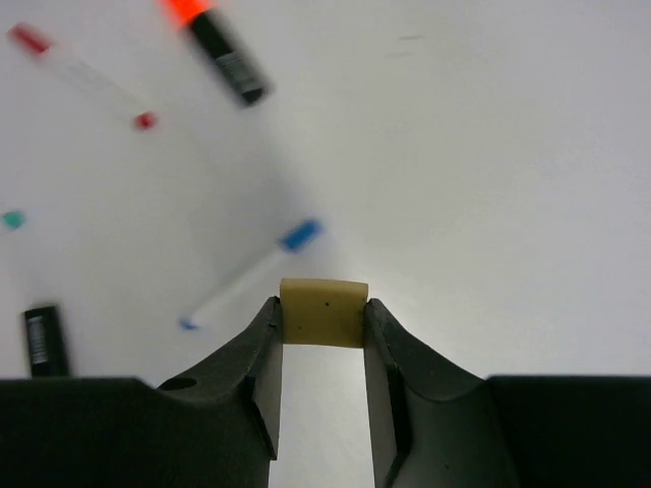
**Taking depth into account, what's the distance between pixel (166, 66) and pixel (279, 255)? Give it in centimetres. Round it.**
17 centimetres

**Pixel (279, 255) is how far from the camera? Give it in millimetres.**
295 millimetres

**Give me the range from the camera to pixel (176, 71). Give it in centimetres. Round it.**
30 centimetres

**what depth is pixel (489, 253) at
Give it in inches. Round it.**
12 inches

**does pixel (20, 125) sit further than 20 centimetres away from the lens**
Yes

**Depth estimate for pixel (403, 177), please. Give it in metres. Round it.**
0.30 metres

